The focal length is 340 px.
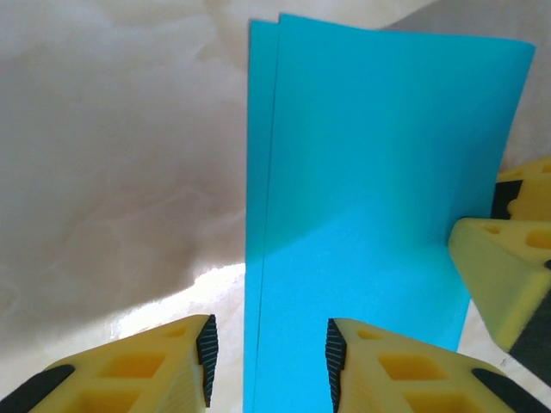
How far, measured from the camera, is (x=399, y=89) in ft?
0.367

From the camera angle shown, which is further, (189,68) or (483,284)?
(483,284)

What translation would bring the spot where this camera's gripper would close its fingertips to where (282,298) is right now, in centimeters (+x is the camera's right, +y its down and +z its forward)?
(0.4, -0.2, 2.8)

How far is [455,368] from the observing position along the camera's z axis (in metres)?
0.064

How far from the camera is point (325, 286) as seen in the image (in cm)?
12.8

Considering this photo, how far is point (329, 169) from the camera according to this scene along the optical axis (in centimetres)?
11.2

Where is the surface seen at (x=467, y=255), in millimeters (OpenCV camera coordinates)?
(69, 16, 118)

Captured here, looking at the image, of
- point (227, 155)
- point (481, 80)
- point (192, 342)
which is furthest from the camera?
point (481, 80)

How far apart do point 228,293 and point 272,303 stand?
0.018 meters

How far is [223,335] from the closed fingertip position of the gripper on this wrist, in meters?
0.031

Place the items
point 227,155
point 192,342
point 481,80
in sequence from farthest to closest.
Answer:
point 481,80, point 227,155, point 192,342

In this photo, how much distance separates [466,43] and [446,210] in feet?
0.202

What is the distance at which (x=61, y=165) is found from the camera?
8.3 cm

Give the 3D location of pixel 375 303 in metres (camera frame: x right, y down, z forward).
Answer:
(0.044, 0.039, 0.140)

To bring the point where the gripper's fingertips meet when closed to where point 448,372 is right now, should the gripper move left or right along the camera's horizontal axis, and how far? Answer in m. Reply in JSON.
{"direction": "right", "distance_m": 0.032}

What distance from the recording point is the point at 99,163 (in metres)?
0.086

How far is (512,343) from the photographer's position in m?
0.101

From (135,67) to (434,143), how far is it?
0.337 feet

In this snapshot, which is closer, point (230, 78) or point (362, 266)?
point (230, 78)

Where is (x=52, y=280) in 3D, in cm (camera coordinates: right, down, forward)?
(-5.9, 1.9, 9.1)

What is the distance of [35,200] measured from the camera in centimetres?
8.4

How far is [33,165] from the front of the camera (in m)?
0.081

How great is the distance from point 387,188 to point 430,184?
0.066 feet

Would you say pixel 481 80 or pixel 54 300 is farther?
pixel 481 80

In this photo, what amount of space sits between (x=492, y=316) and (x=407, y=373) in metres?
0.052

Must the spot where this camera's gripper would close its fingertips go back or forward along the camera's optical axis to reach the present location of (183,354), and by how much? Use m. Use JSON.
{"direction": "back", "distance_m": 0.026}
